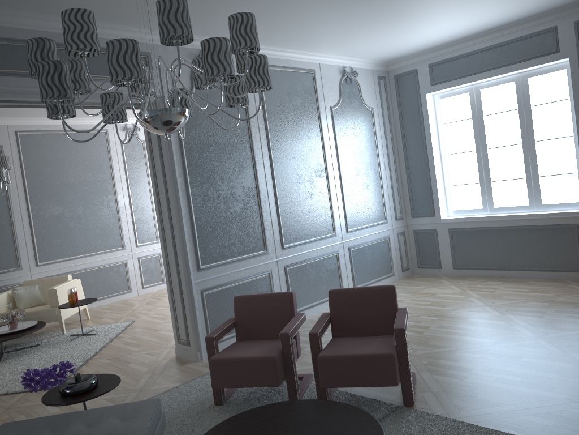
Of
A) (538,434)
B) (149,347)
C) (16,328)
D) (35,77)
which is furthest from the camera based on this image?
(16,328)

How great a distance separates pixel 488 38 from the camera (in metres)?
5.52

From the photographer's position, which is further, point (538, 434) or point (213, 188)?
point (213, 188)

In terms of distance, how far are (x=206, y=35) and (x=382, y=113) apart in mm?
2759

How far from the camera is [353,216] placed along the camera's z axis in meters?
5.80

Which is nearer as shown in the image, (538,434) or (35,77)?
(35,77)

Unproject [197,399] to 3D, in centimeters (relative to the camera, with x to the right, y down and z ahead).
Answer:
(-62, 129, 340)

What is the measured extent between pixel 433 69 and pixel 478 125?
2.80ft

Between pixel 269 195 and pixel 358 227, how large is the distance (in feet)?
4.66

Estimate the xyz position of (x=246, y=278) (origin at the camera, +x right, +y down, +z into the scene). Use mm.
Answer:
(-395, 648, 4633)

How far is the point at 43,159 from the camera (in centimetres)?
692

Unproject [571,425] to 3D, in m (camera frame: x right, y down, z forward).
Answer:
(1.39, 1.07, 2.48)

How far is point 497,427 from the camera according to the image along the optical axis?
2.55 m

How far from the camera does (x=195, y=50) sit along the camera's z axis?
4404mm

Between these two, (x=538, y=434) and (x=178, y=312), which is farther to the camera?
(x=178, y=312)

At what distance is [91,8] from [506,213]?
476 cm

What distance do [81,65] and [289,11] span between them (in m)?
2.16

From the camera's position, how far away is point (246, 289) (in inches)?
182

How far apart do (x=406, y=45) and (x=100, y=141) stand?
15.2ft

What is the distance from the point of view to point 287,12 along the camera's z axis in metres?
4.04

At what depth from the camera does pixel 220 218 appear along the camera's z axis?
447 centimetres

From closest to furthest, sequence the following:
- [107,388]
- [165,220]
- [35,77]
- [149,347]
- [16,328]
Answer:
[35,77], [107,388], [165,220], [149,347], [16,328]

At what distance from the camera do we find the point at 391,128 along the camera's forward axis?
253 inches
